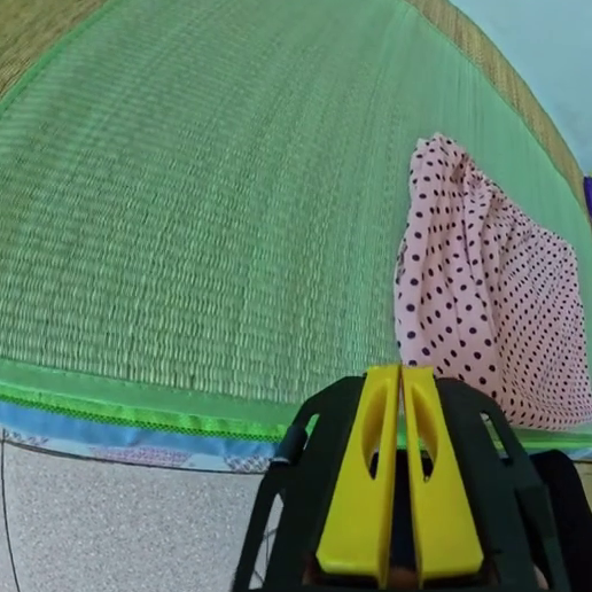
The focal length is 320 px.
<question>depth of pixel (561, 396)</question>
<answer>~42.6 centimeters</answer>
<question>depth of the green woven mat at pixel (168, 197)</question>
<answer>~27.4 centimeters</answer>
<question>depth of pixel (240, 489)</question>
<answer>~85.5 centimeters</answer>
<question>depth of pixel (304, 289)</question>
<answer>~30.4 centimeters</answer>
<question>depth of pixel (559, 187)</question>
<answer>~77.0 centimeters</answer>
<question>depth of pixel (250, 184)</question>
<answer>~31.3 centimeters</answer>
